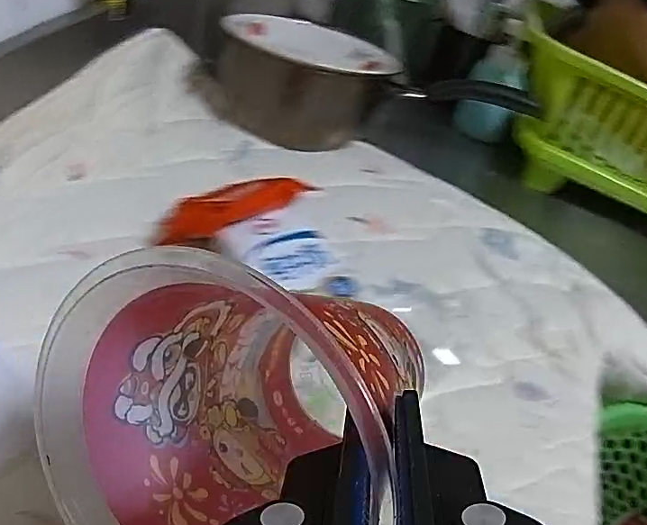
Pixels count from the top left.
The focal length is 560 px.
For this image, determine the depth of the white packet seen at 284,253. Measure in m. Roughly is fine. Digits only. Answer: 0.37
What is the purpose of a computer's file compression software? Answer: It reduces the amount of storage space that files occupy.
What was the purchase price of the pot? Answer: The photo cannot show that.
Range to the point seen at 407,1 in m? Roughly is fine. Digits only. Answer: 0.64
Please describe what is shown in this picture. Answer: A black gripper holds a clear-rimmed, decorated container above a pale covered surface, with a packet, a pot with a dark handle and a green rack beyond it.
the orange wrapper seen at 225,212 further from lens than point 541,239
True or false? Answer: False
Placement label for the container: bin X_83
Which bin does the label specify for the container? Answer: The label specifies bin X_83.
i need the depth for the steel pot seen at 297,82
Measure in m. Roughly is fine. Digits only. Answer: 0.50
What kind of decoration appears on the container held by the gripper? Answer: Cartoon figures and firework-like bursts
